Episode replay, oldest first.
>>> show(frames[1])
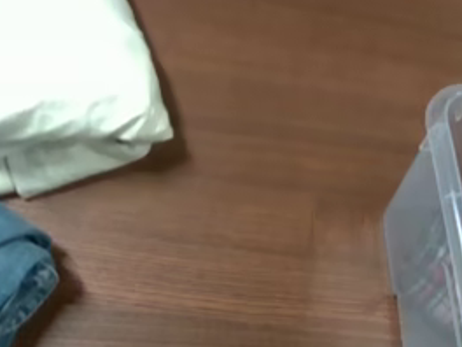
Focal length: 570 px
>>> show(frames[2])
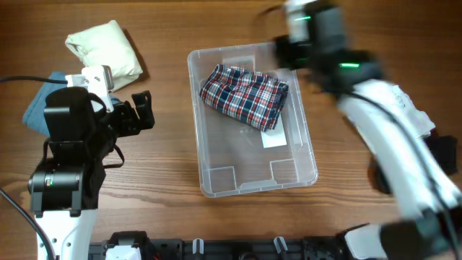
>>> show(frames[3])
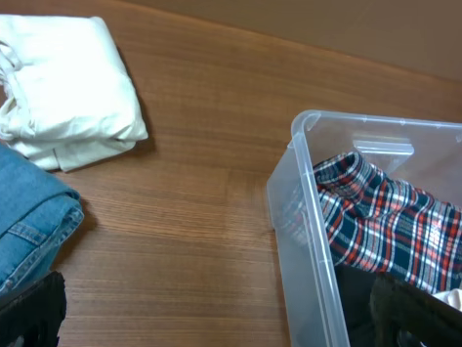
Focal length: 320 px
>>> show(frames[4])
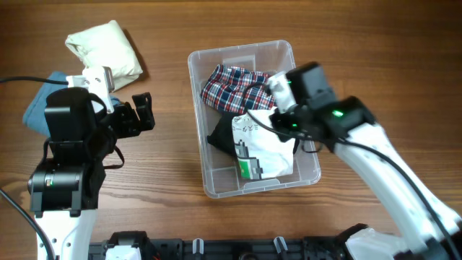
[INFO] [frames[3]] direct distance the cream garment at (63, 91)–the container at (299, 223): 11.5 in
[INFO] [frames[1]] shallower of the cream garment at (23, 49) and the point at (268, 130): The cream garment at (23, 49)
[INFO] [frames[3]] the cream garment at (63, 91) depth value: 13.7 in
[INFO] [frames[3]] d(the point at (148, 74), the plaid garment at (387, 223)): 15.0 in
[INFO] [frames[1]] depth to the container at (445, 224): 11.2 in
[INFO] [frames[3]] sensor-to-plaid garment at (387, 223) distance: 15.3 in
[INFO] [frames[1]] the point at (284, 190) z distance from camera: 16.8 in
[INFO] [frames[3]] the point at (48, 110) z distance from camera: 12.9 in
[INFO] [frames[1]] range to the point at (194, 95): 18.0 in
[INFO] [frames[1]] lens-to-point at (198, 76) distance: 18.4 in
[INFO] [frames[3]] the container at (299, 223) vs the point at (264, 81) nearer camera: The container at (299, 223)
